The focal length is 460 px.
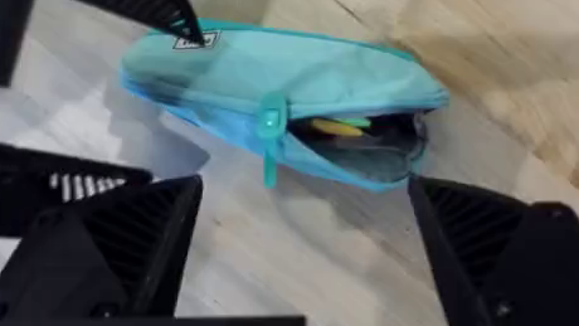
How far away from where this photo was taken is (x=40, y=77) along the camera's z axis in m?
0.410

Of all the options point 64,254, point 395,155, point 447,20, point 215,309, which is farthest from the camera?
point 215,309

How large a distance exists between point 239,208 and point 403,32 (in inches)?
7.88

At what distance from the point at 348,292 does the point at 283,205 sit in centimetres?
9.5

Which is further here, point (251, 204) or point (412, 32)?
point (251, 204)

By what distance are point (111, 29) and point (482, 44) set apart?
0.989 feet

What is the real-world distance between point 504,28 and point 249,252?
0.907 feet

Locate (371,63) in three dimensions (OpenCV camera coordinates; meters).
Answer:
(0.054, -0.066, 0.300)

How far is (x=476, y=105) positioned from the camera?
354mm

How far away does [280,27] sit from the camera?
36.6 centimetres

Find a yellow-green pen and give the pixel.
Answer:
(334, 126)

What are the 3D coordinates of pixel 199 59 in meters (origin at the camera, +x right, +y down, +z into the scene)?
(-0.063, -0.073, 0.323)

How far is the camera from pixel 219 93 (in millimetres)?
300

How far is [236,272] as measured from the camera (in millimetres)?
420

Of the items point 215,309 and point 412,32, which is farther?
point 215,309

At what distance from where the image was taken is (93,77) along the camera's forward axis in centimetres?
40.2

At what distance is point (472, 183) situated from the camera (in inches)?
14.44

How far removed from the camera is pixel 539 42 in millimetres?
336
